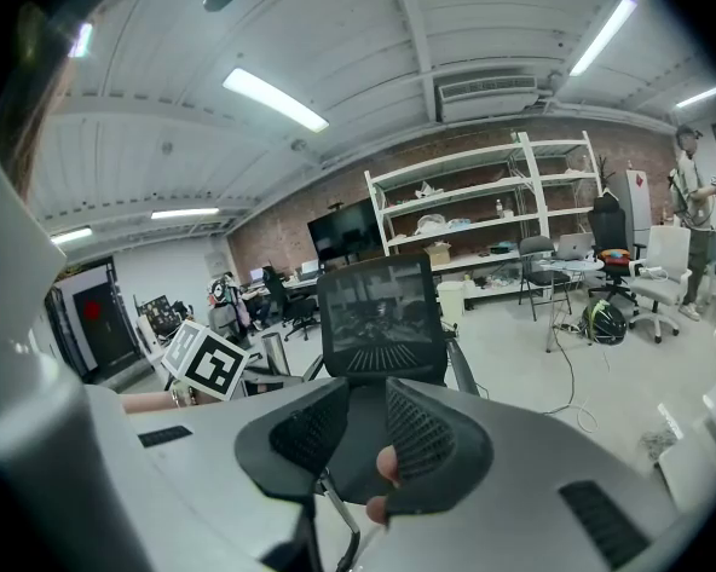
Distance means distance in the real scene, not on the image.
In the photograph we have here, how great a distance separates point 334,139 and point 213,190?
100.74 inches

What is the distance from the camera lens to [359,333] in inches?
29.11

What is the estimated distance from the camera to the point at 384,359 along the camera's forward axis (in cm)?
70.9

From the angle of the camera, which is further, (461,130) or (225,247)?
(225,247)

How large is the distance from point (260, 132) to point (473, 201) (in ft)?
10.475

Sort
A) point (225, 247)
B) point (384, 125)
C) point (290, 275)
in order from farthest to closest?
1. point (225, 247)
2. point (290, 275)
3. point (384, 125)

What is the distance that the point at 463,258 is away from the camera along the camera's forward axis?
233.4 centimetres

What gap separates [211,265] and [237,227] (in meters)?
1.376

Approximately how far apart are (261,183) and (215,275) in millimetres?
3087

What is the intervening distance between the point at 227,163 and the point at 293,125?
4.209 ft

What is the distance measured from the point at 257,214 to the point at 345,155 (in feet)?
8.793

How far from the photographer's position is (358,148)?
282.7 cm

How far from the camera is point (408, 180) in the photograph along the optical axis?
255.7 cm

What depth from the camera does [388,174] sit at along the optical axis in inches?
87.51

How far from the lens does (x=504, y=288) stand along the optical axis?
2023 millimetres

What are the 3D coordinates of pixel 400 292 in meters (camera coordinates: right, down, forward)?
(0.166, 0.023, 0.696)

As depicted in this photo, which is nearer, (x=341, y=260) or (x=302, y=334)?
(x=302, y=334)

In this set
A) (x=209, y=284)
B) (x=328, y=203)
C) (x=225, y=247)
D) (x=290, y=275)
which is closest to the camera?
(x=209, y=284)

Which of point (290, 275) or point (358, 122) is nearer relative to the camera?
point (358, 122)

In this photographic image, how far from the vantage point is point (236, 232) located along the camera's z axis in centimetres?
477.2

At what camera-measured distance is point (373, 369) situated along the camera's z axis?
726 millimetres

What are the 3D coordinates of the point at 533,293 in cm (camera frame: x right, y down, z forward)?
(237.7, 8.5, 189.0)

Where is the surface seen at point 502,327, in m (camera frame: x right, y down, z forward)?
(1.494, 0.421, 1.569)
